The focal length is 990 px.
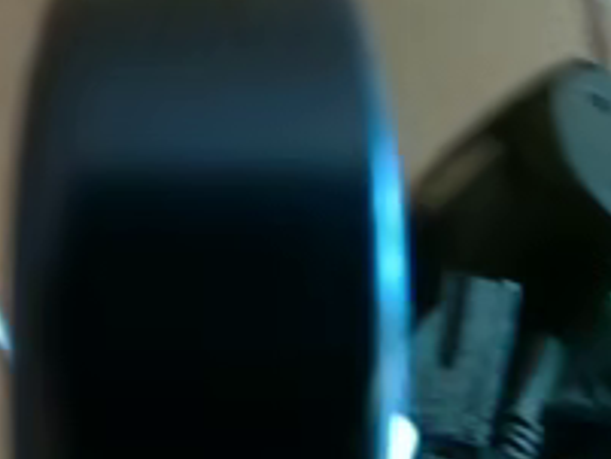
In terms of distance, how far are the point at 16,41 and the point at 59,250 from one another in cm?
76.6

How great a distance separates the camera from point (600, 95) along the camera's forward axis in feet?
0.754

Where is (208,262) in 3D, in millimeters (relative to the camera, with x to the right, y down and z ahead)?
(-5, 2, 48)

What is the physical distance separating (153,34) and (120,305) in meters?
0.015

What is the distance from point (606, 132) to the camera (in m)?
0.221

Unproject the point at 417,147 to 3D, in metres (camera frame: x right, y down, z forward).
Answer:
(0.104, -0.079, 0.960)

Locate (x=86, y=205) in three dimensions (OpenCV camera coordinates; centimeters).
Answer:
(-1.1, -0.1, 4.7)

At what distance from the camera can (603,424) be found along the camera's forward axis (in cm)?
25.9

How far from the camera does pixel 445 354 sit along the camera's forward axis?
0.224 meters

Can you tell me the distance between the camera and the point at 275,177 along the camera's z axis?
4.9 cm

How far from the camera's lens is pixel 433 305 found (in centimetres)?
23.3

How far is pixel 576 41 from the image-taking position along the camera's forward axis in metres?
0.886

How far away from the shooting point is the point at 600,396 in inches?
9.86

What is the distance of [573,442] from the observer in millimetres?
261

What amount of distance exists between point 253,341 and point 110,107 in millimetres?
14
